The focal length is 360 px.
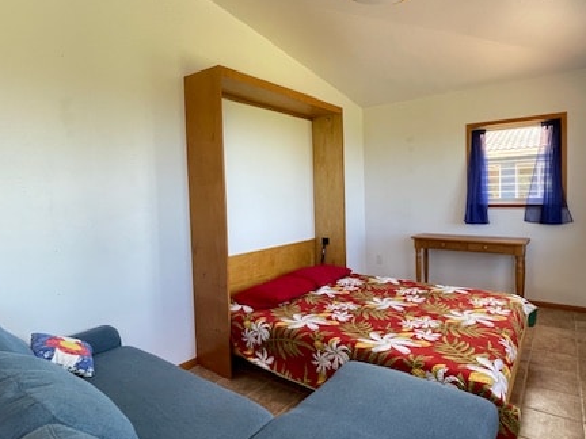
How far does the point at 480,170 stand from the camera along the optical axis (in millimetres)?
3793

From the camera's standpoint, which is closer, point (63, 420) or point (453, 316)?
point (63, 420)

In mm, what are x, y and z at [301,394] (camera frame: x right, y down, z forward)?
(73, 1131, 2390)

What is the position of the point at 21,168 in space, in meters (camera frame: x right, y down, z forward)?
(-1.41, -0.27, 2.04)

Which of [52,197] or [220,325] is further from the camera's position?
[220,325]

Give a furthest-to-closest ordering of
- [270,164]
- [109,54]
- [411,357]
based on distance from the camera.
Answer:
[270,164]
[109,54]
[411,357]

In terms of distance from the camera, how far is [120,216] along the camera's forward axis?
2.45 m

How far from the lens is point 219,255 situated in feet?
8.46

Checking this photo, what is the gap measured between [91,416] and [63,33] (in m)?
2.13

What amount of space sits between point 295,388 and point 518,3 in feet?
9.65

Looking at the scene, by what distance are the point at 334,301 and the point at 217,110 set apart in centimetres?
164

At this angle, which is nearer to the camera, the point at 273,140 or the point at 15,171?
the point at 15,171

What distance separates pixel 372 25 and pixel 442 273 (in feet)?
9.40

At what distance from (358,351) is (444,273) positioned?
263cm

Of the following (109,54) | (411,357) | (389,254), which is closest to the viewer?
(411,357)

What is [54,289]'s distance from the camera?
2.19 metres

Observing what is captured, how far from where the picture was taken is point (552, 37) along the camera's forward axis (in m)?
2.61

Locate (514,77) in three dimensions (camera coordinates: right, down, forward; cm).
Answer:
(228, -145, 348)

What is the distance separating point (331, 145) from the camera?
3.81 m

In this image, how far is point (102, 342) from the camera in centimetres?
214

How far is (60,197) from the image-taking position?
86.1 inches

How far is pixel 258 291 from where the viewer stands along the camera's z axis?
9.51 feet

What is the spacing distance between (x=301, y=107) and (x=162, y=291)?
204 centimetres
